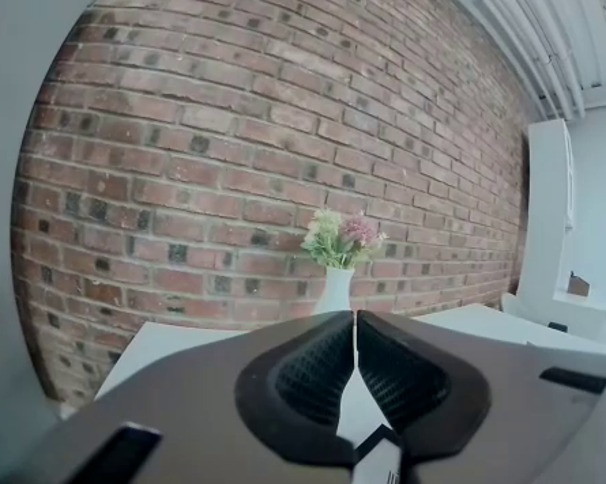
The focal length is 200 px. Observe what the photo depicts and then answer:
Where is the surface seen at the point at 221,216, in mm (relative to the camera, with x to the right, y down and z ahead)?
(-185, -53, 470)

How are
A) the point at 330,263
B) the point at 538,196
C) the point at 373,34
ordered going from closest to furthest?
the point at 330,263 < the point at 373,34 < the point at 538,196

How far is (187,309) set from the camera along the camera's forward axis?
481 millimetres

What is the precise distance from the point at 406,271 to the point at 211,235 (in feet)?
1.954

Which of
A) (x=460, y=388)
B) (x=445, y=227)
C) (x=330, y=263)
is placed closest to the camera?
(x=460, y=388)

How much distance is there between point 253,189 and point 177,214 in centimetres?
17.8

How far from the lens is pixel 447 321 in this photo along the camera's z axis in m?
0.657

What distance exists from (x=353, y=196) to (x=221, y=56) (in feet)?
1.663

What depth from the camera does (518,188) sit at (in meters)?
0.891

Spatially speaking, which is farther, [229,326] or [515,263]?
[515,263]

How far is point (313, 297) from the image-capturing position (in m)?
0.563

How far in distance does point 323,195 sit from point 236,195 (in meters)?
0.212

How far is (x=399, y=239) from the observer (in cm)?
62.0

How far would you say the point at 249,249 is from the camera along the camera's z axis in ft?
1.634

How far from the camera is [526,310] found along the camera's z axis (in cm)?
85.0

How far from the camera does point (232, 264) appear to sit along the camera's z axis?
0.493 m

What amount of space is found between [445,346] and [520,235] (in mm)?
1767

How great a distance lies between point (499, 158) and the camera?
770 mm

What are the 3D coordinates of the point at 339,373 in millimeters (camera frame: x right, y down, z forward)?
(15, 64, 92)

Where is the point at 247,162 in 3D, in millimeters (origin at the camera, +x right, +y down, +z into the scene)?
(-134, -179, 462)

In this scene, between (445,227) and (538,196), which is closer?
(445,227)

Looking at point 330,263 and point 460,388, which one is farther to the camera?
point 330,263

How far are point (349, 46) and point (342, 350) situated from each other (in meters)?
0.754
